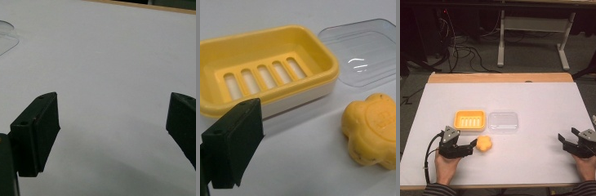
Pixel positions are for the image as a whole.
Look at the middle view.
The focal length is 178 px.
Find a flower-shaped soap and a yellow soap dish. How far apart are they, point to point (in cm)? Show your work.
Flower-shaped soap: at (375, 132), depth: about 13.0 cm
Yellow soap dish: at (263, 69), depth: about 19.8 cm
Offset across the image: about 11.6 cm
Depth offset = 19.8 - 13.0 = 6.8 cm
Distance = sqrt(offset across the image^2 + depth offset^2) = sqrt(11.6^2 + 6.8^2) = 13.4 cm
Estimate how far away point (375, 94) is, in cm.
15.9
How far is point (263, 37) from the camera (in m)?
0.193
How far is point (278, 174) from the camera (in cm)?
13.6
